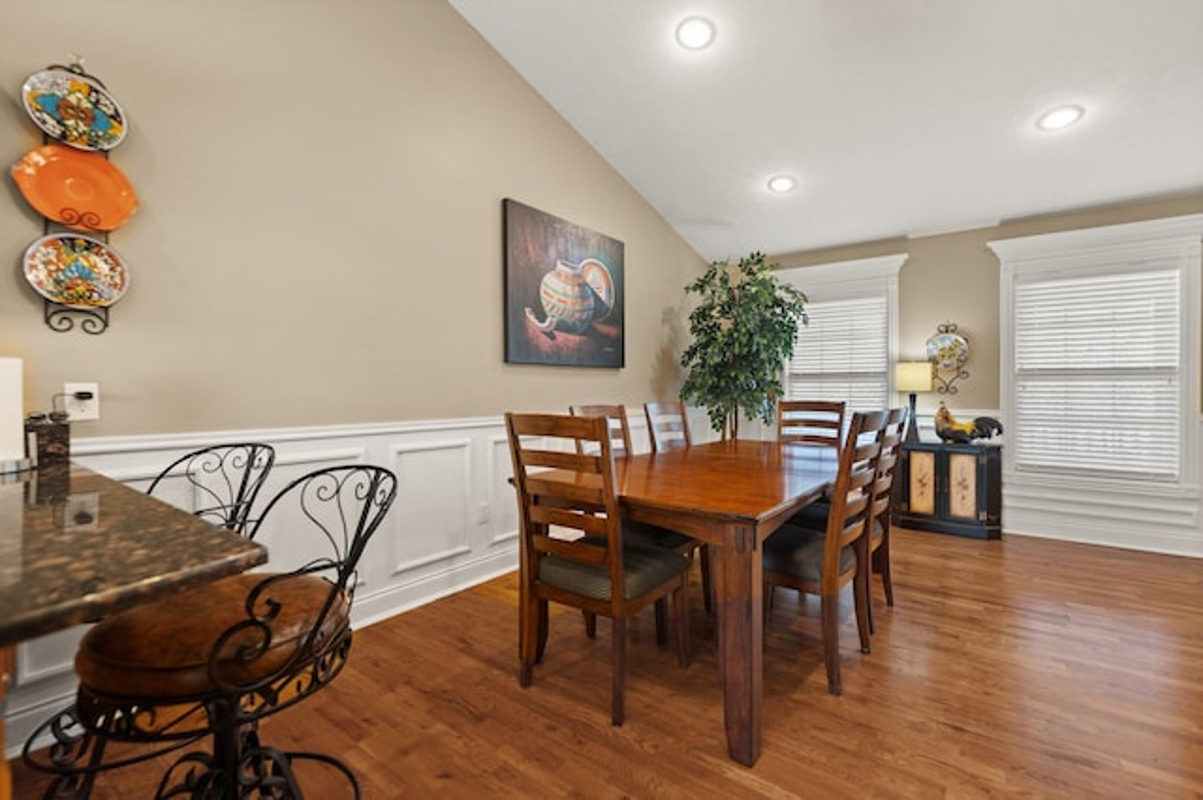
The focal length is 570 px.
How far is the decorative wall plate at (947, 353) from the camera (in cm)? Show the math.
Edge pixels: (925, 351), (969, 351)
True size ≈ 33.3 cm
Size in the image = 969 - 925 = 44 px
Distance = focal length * true size / size in the image = 570 * 33.3 / 44 = 431.4 cm
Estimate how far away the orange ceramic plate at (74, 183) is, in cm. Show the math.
Edge pixels: (10, 174), (138, 204)
True size ≈ 41.9 cm
Size in the image = sqrt((138 - 10)^2 + (204 - 174)^2) = 131 px
Distance = focal length * true size / size in the image = 570 * 41.9 / 131 = 182.3 cm
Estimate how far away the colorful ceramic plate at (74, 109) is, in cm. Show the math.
Edge pixels: (23, 83), (126, 134)
True size ≈ 36.4 cm
Size in the image = sqrt((126 - 23)^2 + (134 - 83)^2) = 115 px
Distance = focal length * true size / size in the image = 570 * 36.4 / 115 = 180.4 cm
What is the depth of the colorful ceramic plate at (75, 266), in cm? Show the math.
Edge pixels: (22, 259), (129, 281)
True size ≈ 35.1 cm
Size in the image = sqrt((129 - 22)^2 + (281 - 259)^2) = 109 px
Distance = focal length * true size / size in the image = 570 * 35.1 / 109 = 183.6 cm
